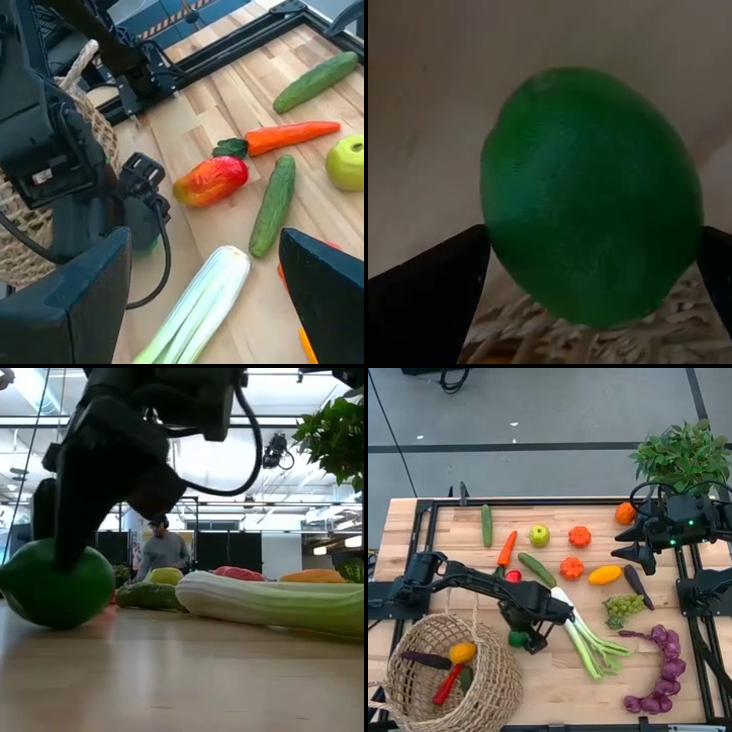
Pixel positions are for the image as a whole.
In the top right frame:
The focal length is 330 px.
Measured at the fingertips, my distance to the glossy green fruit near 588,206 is 25 millimetres.
